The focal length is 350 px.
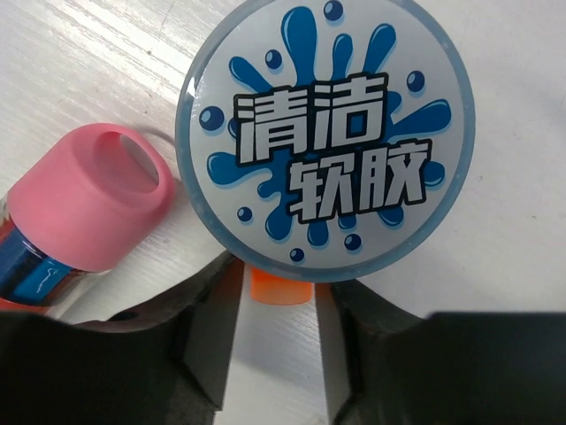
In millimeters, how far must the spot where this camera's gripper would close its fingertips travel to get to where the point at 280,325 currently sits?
39

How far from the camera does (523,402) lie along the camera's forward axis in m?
0.029

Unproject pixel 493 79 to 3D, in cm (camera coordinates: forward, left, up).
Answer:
(13.8, -8.2, 5.3)

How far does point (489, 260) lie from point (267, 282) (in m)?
0.104

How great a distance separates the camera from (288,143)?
7.2cm

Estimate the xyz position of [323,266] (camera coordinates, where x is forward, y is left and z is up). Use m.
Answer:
(0.081, -0.008, -0.013)

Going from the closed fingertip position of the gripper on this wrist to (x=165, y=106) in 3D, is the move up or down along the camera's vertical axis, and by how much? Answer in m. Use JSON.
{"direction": "up", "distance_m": 0.059}

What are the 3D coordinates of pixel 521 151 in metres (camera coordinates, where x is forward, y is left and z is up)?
(0.147, -0.099, 0.025)

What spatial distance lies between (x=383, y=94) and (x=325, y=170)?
0.76 inches

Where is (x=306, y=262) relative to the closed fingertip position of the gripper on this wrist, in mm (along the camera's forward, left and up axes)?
(-69, -9, 7)

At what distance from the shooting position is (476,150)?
0.146 metres

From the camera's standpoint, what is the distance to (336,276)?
8.3cm

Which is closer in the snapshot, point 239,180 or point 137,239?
point 239,180

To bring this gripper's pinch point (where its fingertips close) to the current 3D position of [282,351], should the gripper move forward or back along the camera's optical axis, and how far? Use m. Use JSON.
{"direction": "forward", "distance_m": 0.019}

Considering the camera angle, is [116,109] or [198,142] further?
[116,109]

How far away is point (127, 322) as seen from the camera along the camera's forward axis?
6.6 centimetres

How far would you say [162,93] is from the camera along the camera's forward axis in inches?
5.22

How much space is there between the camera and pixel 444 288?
0.164 m

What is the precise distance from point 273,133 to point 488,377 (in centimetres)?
5.5

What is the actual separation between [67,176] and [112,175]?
0.040ft

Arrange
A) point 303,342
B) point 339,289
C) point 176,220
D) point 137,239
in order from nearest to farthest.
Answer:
point 339,289 < point 137,239 < point 176,220 < point 303,342

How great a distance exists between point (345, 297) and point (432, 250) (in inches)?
3.39

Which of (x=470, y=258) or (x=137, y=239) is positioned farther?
(x=470, y=258)

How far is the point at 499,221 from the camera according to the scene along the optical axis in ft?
0.511

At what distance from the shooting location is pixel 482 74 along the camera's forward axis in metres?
0.137

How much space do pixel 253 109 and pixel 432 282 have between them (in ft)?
0.428

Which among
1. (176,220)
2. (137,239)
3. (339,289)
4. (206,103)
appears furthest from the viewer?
(176,220)
